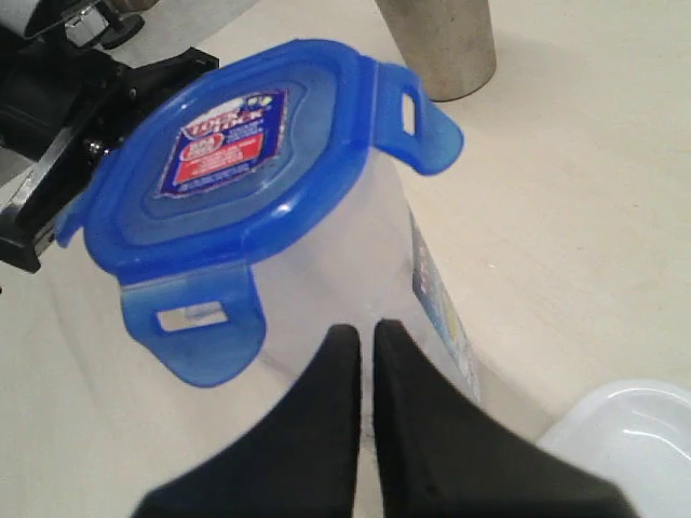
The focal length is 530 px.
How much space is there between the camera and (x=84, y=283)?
43.6cm

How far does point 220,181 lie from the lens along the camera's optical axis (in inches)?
5.04

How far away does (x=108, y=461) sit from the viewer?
309mm

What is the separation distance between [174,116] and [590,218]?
0.220 metres

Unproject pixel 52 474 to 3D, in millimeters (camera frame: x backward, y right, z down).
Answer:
(-320, -174, 141)

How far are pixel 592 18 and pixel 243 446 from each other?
42.6 centimetres

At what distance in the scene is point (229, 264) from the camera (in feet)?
0.364

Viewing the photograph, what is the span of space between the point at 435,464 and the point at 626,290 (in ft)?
0.739

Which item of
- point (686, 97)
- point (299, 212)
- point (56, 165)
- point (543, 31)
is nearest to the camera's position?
point (299, 212)

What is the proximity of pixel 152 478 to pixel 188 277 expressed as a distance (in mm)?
225

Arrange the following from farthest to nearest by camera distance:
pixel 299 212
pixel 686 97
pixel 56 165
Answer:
pixel 686 97
pixel 56 165
pixel 299 212

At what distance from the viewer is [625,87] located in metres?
0.337

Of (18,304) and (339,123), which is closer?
(339,123)

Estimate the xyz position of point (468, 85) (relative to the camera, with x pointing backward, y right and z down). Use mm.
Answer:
(-389, 90, -112)

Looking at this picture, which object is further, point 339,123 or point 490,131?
point 490,131

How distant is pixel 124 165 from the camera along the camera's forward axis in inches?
6.15

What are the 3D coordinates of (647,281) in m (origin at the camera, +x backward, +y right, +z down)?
(-0.250, 0.141, 0.020)

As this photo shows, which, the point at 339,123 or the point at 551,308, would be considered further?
the point at 551,308

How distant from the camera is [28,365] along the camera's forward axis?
1.301ft

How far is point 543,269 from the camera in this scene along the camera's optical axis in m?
0.276

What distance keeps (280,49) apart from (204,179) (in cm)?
5.5

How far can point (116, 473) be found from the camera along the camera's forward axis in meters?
0.301

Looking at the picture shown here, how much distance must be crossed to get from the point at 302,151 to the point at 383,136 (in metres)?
0.019
